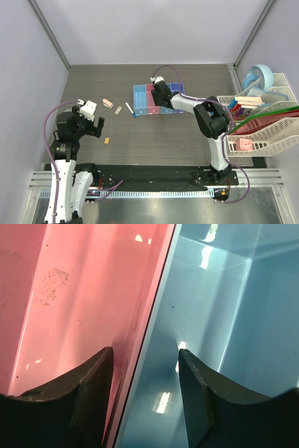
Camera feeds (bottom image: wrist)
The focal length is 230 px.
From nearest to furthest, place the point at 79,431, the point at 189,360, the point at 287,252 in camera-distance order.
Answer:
the point at 79,431, the point at 189,360, the point at 287,252

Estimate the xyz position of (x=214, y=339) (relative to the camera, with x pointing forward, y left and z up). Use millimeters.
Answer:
(172, -49, -3)

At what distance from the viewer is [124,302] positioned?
159 millimetres

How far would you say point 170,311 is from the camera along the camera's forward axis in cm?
16.3

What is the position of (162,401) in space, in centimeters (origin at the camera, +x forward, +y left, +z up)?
(17.2, -1.0, -4.8)

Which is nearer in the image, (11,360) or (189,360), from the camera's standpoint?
(189,360)

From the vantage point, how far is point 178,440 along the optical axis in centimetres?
17.9

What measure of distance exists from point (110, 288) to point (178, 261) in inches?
2.05

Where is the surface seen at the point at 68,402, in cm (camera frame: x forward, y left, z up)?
(6.9, 2.4, -2.0)

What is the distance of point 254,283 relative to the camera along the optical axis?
165 mm

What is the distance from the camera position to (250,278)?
16.9 centimetres

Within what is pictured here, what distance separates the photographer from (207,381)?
9.1cm

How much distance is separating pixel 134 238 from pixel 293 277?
106mm

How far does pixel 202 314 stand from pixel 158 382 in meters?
0.060

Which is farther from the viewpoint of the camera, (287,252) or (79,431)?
(287,252)

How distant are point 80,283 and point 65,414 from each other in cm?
11.1

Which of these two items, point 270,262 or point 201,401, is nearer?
point 201,401

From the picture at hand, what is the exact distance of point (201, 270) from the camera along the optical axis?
0.165 meters

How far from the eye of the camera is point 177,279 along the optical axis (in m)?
0.163

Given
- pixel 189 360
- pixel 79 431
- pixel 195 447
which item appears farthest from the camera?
pixel 189 360

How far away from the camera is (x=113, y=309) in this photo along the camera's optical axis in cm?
15.9

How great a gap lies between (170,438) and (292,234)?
16.0 cm

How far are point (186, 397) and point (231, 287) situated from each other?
0.316 feet
